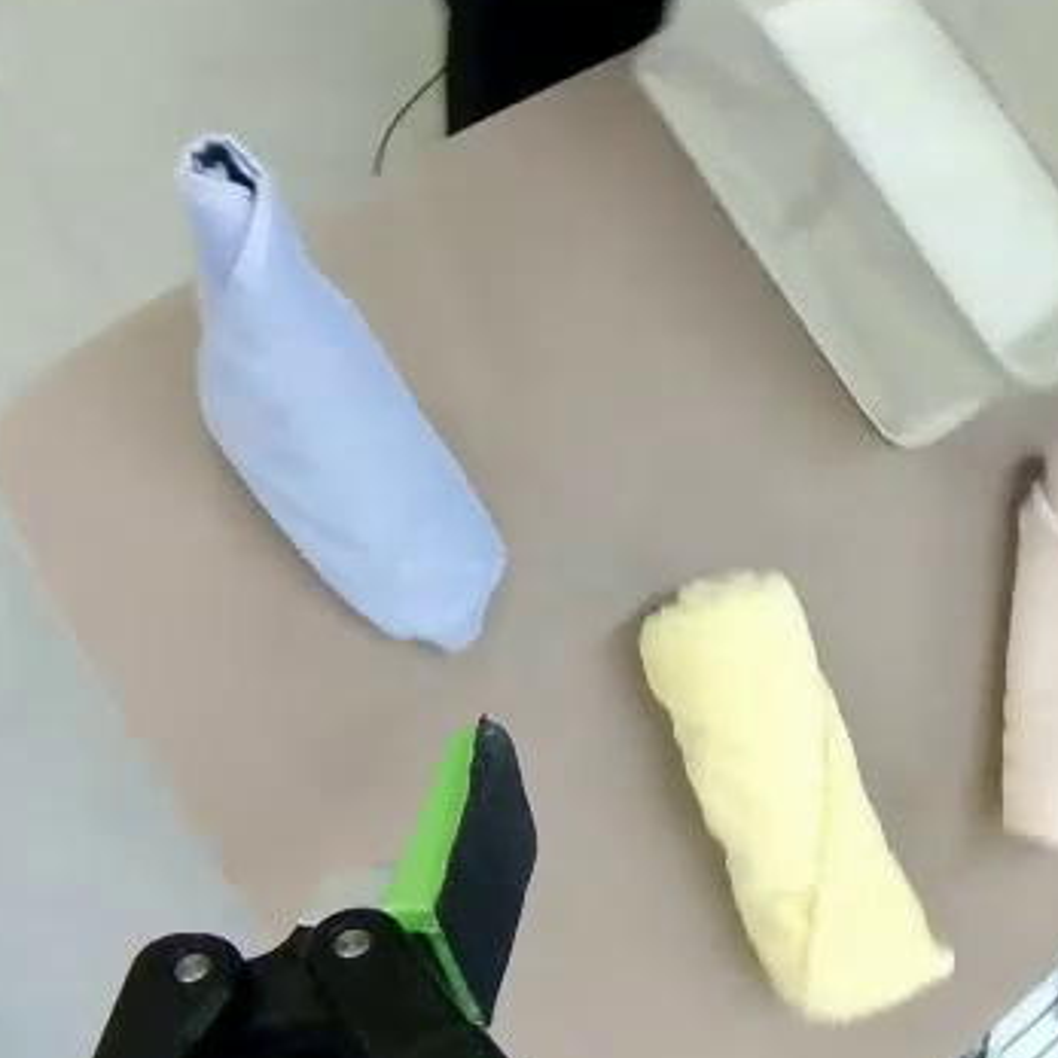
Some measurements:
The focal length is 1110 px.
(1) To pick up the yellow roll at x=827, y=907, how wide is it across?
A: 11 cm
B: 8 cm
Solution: B
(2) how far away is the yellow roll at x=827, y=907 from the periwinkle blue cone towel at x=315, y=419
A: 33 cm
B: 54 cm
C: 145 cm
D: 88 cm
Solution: A
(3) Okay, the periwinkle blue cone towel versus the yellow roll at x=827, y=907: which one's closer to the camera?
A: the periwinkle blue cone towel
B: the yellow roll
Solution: A
